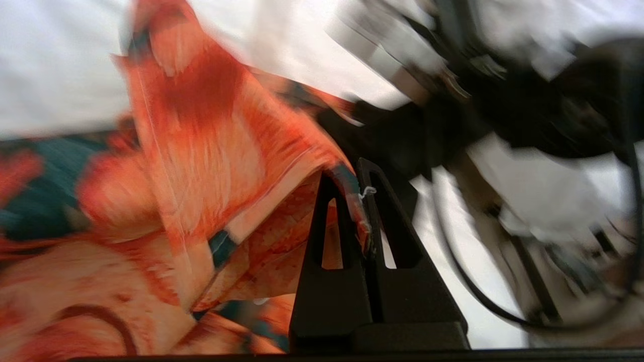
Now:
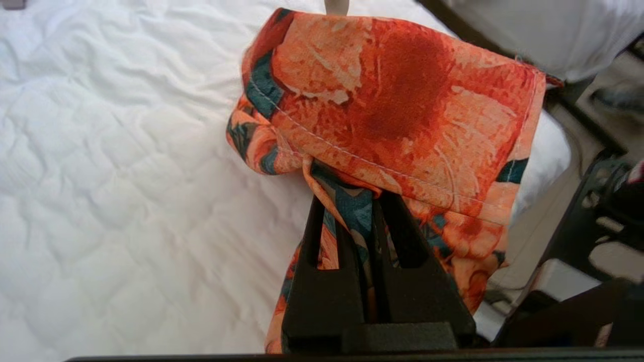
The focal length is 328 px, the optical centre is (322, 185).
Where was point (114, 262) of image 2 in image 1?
out of view
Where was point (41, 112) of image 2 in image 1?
out of view
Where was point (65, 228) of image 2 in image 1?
out of view
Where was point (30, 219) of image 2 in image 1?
out of view
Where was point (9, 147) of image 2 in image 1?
out of view
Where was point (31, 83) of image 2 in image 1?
out of view
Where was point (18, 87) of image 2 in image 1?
out of view
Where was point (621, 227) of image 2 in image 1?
out of view
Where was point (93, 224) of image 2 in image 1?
out of view
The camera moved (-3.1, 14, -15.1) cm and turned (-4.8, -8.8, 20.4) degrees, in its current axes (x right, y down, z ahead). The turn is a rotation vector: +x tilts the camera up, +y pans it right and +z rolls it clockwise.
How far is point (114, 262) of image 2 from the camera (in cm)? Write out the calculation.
Same point in image 1: out of view, so can't triangulate
Depth ≈ 41.4 cm
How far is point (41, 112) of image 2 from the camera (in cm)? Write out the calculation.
Same point in image 1: out of view, so can't triangulate
Depth ≈ 44.8 cm
